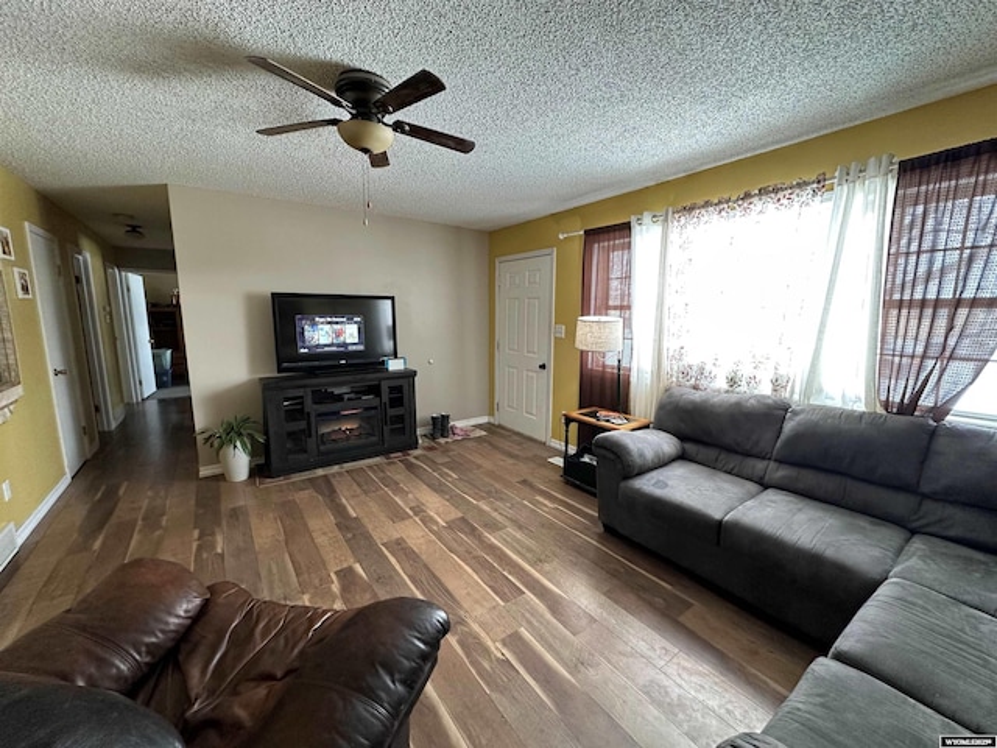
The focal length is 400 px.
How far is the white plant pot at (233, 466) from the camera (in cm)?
340.6
